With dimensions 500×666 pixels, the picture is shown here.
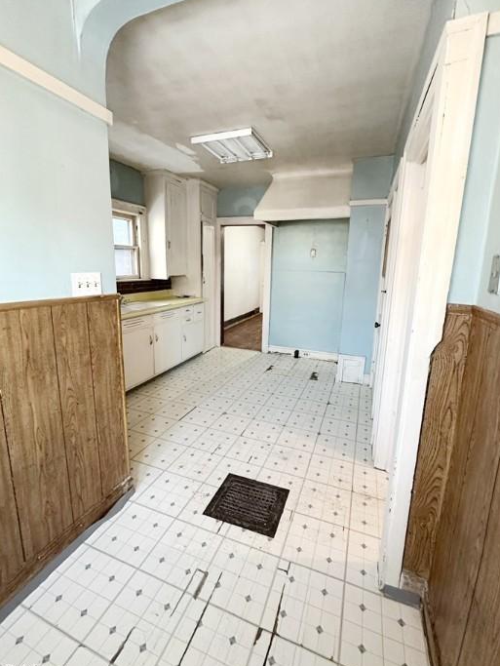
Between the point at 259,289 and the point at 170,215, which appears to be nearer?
the point at 170,215

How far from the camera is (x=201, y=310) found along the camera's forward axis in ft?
14.1

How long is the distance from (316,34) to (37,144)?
1467 millimetres

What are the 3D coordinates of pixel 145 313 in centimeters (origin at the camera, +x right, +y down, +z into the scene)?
(-113, -22, 312)

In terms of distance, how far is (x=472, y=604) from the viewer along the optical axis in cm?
86

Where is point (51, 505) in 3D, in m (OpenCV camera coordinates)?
(-0.91, 0.78, 1.36)

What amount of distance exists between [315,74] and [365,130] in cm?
93

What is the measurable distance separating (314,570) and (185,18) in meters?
2.76

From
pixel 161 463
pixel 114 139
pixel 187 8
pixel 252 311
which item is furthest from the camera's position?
pixel 252 311

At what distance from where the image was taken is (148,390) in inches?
128

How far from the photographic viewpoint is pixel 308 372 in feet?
12.9

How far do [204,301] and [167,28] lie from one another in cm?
314

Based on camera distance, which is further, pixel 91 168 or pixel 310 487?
pixel 310 487

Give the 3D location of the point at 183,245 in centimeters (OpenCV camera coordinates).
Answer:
(-94, -125, 400)

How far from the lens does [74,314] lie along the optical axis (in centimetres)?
135

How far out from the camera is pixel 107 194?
1.45 metres

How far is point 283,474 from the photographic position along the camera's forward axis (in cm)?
203

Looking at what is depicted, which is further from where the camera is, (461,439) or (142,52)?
(142,52)

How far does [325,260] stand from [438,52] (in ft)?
10.8

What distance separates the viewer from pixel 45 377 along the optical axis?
4.15 feet

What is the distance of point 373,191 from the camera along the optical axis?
3.05m

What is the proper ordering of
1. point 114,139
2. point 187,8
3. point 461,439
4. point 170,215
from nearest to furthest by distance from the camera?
point 461,439 < point 187,8 < point 114,139 < point 170,215

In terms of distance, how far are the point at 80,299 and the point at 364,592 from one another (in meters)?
1.85
